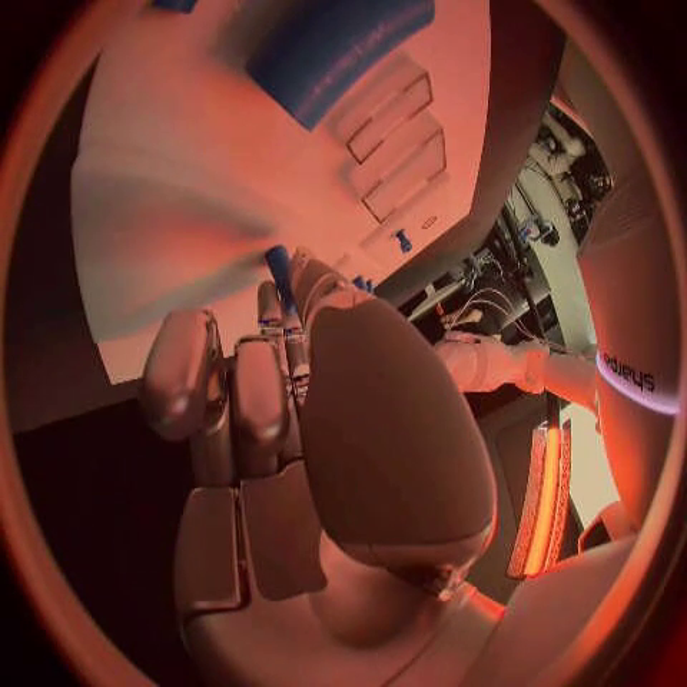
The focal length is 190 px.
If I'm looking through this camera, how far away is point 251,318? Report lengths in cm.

around 21.6 centimetres

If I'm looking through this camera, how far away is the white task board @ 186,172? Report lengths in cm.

around 6.0 centimetres

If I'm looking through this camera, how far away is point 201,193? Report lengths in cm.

around 7.3 centimetres

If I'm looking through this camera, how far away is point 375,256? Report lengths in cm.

around 24.1 centimetres

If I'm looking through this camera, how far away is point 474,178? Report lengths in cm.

around 17.5 centimetres

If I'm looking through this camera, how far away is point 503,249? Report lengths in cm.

around 50.4 centimetres

